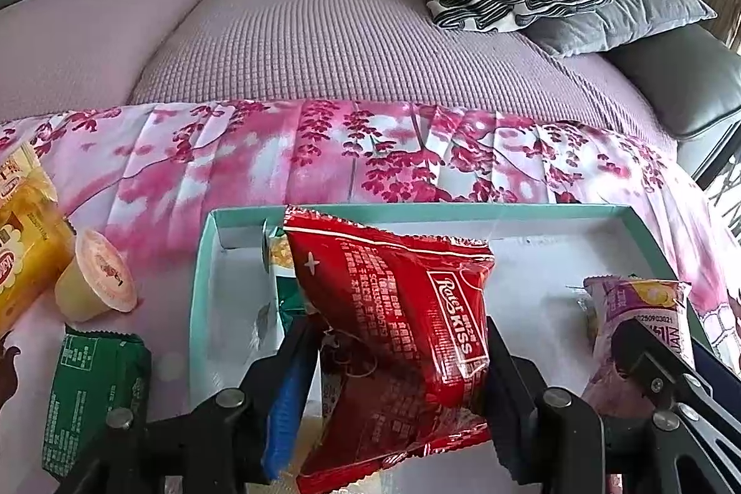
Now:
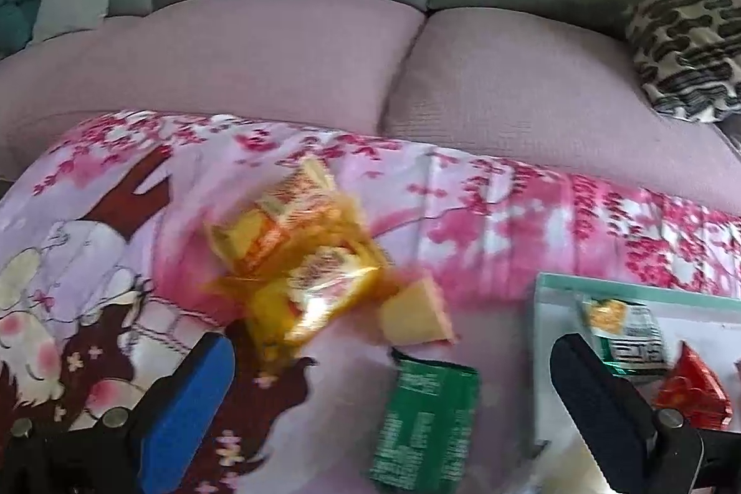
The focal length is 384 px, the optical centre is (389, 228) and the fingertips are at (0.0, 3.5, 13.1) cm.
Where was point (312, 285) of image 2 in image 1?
out of view
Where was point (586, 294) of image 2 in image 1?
[277, 226]
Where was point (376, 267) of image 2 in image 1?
[45, 239]
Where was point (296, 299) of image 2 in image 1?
out of view
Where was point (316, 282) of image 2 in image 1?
out of view
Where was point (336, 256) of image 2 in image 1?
[3, 234]
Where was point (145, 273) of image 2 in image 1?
out of view
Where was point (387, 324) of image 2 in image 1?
[59, 298]
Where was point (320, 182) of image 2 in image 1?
[25, 165]
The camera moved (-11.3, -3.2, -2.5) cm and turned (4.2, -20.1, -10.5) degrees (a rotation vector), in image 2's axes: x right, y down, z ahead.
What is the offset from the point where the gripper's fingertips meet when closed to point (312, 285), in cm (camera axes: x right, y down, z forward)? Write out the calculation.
Match in image 1: out of view, so can't triangulate
Depth by eye ~ 19.1 cm
Right of the camera = (x - centre x) * depth / focal length = (312 - 389) * 19.1 / 384 = -3.8 cm
Down from the camera = (y - centre y) * depth / focal length = (285 - 228) * 19.1 / 384 = 2.8 cm
Offset = (right, down, depth) - fingertips = (-3.8, 2.8, 19.1) - (0.0, 3.5, 13.1) = (-3.8, -0.7, 6.0) cm
If I closed now, would that point be between the fingertips? no
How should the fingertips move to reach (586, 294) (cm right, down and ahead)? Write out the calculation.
Match in image 1: (277, 226)
Lens distortion: too large to triangulate
Depth by eye ~ 22.0 cm
Right of the camera ~ 12.6 cm
Down from the camera ~ 4.2 cm
Offset = (right, down, depth) - fingertips = (12.6, 4.2, 22.0) - (0.0, 3.5, 13.1) = (12.6, 0.7, 8.9) cm
If I closed now, would that point be between the fingertips? no
